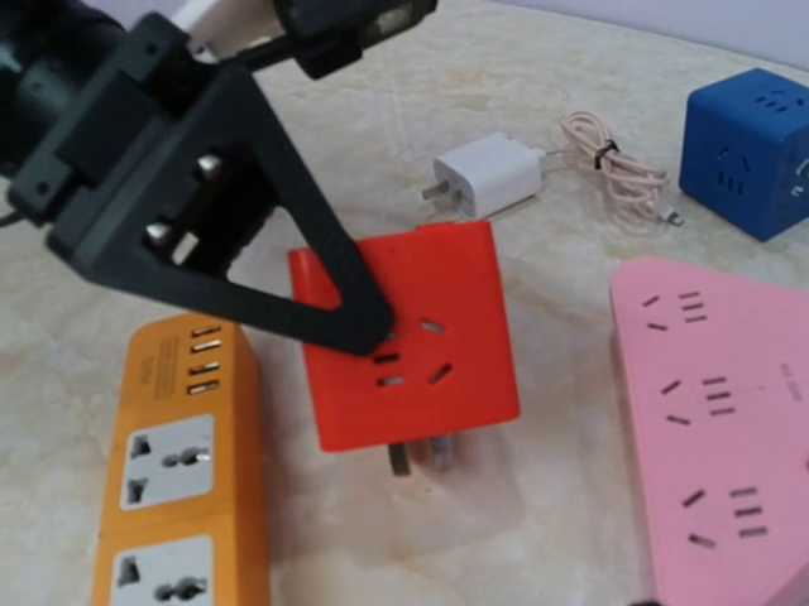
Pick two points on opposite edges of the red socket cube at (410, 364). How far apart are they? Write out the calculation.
Actual span: about 5.6 cm
Edge pixels: (388, 237), (424, 436)
Span in the image = sqrt((424 - 388)^2 + (436 - 237)^2) = 202 px
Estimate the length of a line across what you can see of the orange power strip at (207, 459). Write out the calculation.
Actual span: about 5.6 cm
Edge pixels: (109, 459), (262, 459)
Span in the image = 262 - 109 = 153 px
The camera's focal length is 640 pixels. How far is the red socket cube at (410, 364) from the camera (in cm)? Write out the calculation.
Depth = focal length * actual span / span in the image = 640 * 5.6 / 202 = 17.7 cm
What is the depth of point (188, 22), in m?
0.190
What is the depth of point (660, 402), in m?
0.197
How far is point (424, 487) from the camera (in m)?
0.224
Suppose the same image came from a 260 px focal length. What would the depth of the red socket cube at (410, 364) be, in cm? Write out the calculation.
Depth = focal length * actual span / span in the image = 260 * 5.6 / 202 = 7.2 cm
